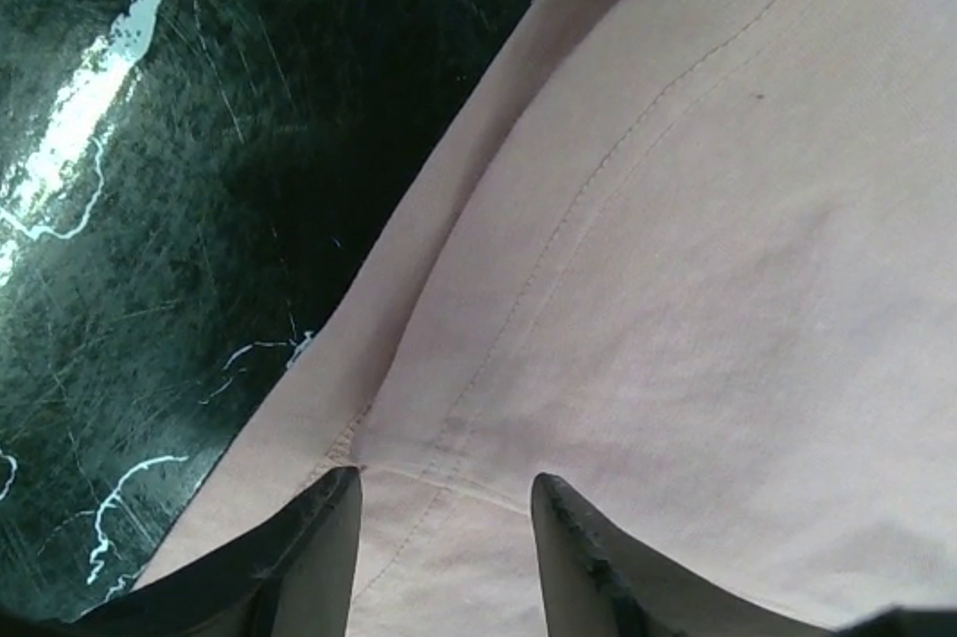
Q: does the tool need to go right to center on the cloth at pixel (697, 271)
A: yes
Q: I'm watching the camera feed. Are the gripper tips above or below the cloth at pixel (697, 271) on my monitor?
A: below
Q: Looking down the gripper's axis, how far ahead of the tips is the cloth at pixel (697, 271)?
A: about 45 millimetres
